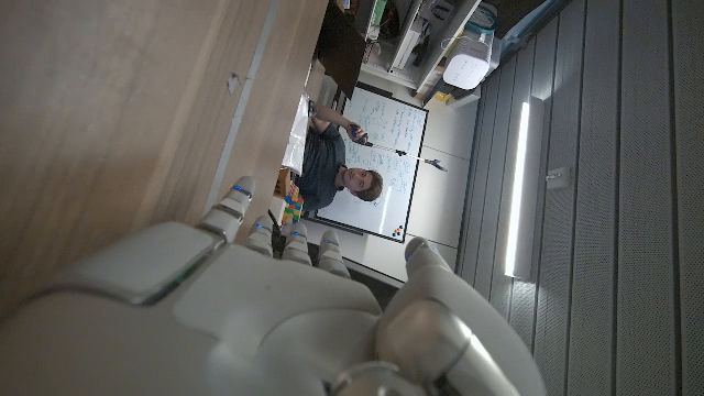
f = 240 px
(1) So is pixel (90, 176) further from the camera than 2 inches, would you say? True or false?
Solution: true
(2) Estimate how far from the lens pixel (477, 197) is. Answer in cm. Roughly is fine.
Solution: 229 centimetres
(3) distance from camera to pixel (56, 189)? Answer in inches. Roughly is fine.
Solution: 4 inches
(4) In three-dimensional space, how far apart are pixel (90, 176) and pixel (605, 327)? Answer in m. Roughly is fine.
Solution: 1.78 metres
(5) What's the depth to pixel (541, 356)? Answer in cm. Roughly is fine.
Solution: 139 centimetres
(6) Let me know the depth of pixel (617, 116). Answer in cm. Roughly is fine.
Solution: 133 centimetres
